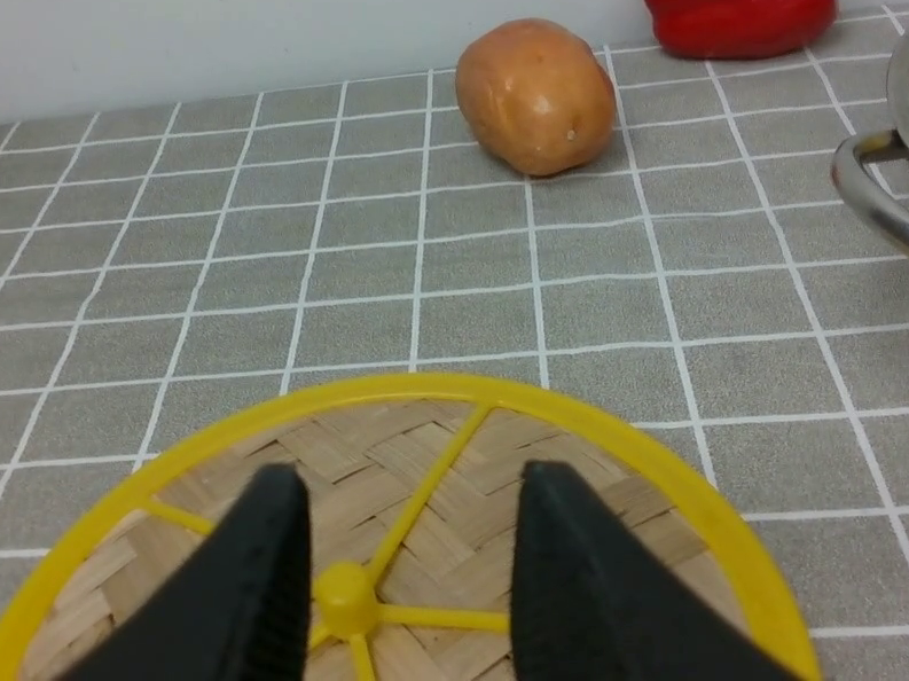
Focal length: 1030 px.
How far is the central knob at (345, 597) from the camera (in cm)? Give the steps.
True size: about 1.7 cm
Edges: (334, 564), (358, 634)
Apparent size = sqrt((358 - 334)^2 + (634 - 564)^2) = 74 px
Distance from the camera = focal length * true size / apparent size = 1030 * 1.7 / 74 = 23.7 cm
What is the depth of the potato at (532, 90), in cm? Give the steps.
True size: about 7.2 cm
Edges: (495, 27), (576, 166)
Apparent size = sqrt((576 - 495)^2 + (166 - 27)^2) = 161 px
Distance from the camera = focal length * true size / apparent size = 1030 * 7.2 / 161 = 46.1 cm
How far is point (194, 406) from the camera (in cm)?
37.2
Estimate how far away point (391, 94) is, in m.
0.538
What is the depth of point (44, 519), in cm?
33.9
